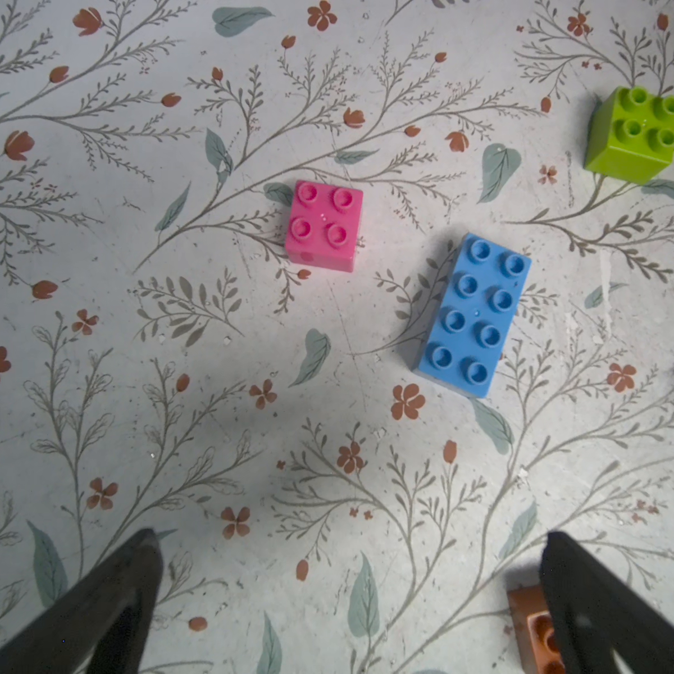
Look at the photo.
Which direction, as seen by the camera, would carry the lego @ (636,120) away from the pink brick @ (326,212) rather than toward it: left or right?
Right.
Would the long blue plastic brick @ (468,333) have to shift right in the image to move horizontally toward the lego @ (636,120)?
Yes.
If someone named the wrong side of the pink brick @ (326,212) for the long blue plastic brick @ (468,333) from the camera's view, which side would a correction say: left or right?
Right.
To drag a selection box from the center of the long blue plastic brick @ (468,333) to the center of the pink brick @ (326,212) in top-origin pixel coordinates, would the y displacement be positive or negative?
Negative.
